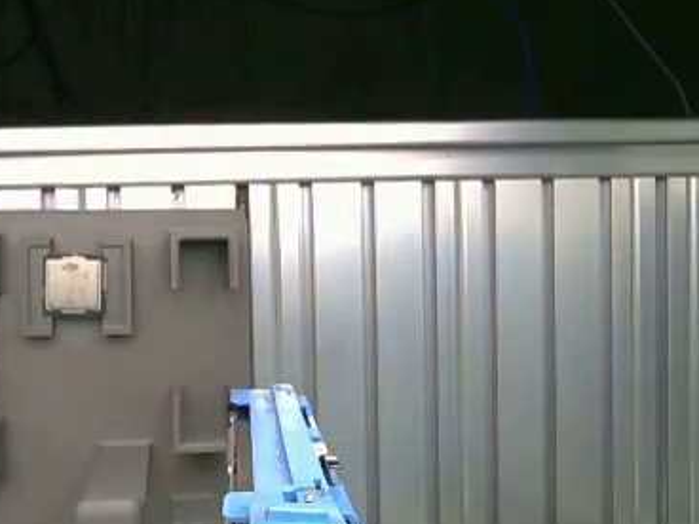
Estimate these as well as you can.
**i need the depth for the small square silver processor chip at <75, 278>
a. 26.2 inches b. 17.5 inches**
b.

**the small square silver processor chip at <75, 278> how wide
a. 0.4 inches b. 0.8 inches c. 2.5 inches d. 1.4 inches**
d.

